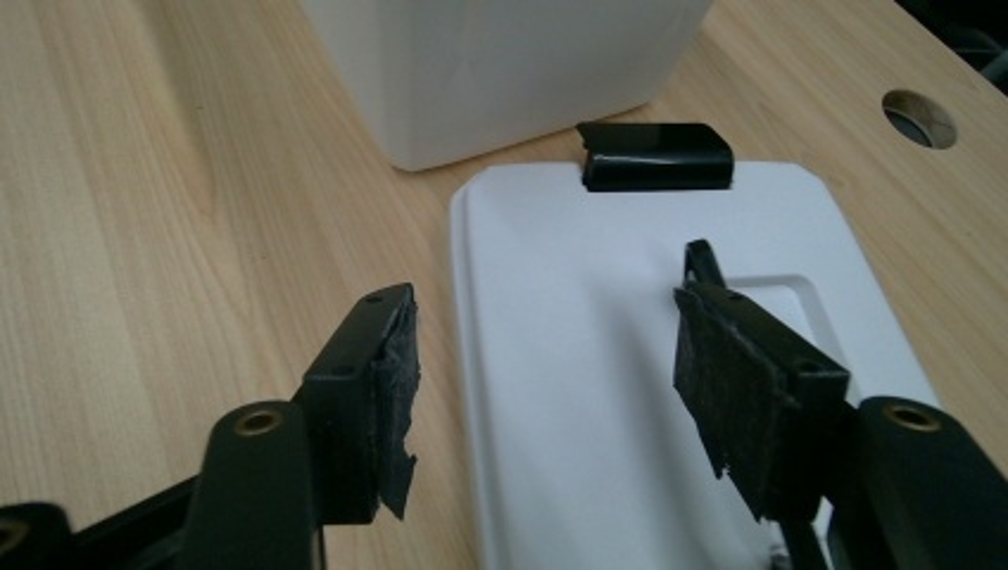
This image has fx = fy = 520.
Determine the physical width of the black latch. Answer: 3.0 centimetres
